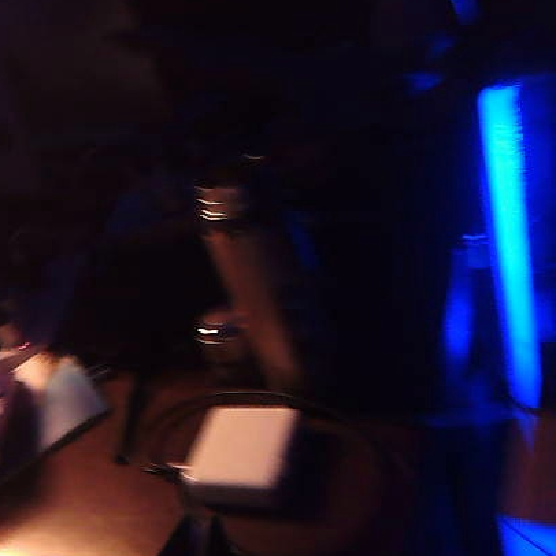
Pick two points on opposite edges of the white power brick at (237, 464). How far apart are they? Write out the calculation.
True size ≈ 8.3 cm
Edge pixels: (230, 505), (248, 407)
Size in the image = sqrt((248 - 230)^2 + (505 - 407)^2) = 100 px
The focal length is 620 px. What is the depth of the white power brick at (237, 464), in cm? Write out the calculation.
Distance = focal length * true size / size in the image = 620 * 8.3 / 100 = 51.5 cm
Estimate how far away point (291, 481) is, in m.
0.471
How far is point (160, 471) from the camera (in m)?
0.544
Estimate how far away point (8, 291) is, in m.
0.744
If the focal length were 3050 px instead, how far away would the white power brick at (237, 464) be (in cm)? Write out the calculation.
Distance = focal length * true size / size in the image = 3050 * 8.3 / 100 = 253.2 cm
